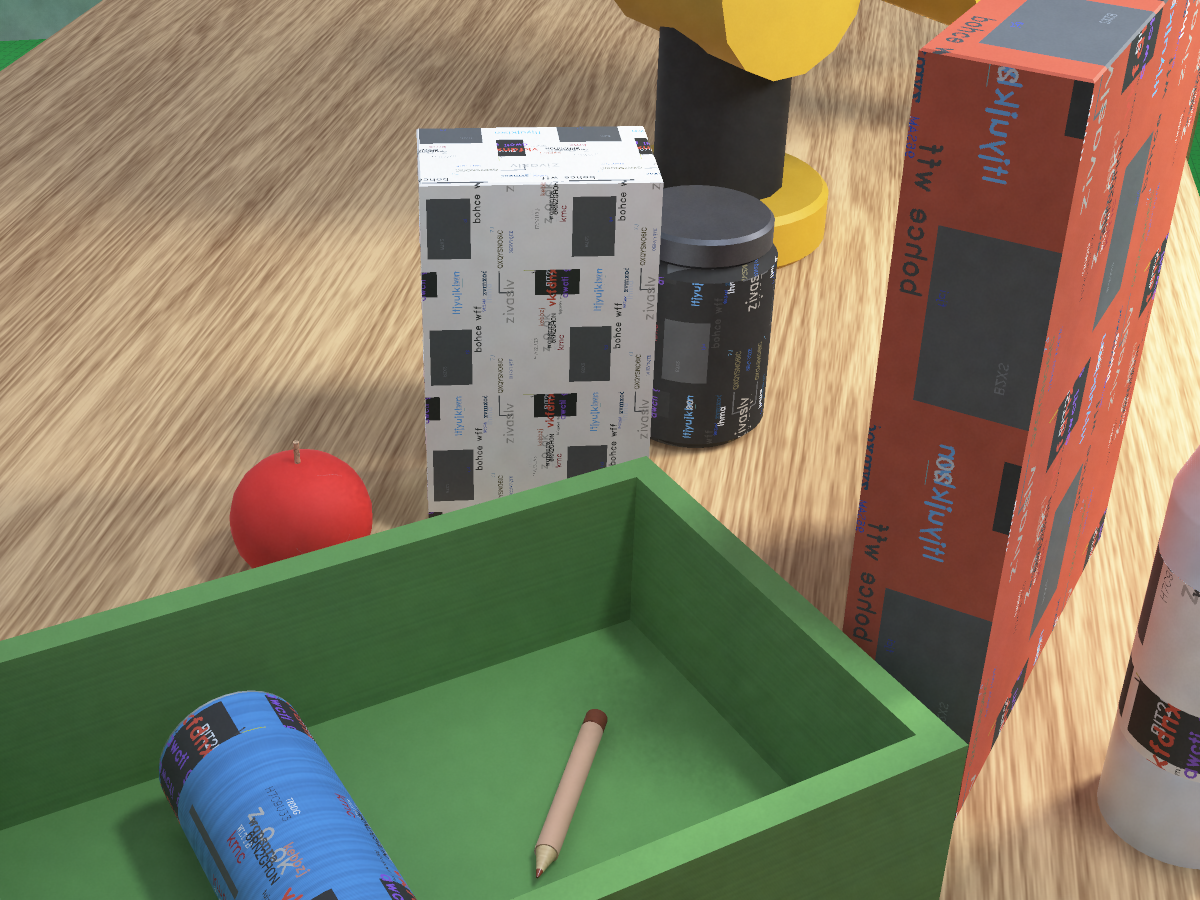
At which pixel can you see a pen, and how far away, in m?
[569, 790], 0.614 m

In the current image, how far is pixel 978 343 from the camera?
0.528 meters

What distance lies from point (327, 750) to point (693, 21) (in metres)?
0.493

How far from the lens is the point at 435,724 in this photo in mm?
655

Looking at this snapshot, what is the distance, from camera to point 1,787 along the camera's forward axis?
592 millimetres

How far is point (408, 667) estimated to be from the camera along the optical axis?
66.4cm

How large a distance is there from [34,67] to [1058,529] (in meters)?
0.938

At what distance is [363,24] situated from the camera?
55.13 inches

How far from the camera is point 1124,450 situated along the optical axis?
0.852 m

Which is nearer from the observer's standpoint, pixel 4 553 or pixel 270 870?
pixel 270 870

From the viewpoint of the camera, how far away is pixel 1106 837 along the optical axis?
2.027ft

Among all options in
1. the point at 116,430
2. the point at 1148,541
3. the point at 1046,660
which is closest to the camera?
the point at 1046,660

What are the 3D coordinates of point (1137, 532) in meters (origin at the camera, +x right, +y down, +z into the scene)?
(0.252, 0.039, 0.789)

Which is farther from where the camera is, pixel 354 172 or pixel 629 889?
pixel 354 172

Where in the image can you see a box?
[1013, 335]

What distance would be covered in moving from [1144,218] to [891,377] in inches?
5.88

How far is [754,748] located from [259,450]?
1.022ft

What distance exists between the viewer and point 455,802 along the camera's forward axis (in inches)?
24.38

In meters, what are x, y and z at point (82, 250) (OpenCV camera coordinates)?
(-0.312, -0.120, 1.016)
